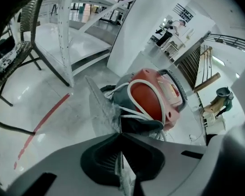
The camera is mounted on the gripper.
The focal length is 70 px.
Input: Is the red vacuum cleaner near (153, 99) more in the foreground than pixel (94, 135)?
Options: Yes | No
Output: Yes
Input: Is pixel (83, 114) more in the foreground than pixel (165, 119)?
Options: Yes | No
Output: No
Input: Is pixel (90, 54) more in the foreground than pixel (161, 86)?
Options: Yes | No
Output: No
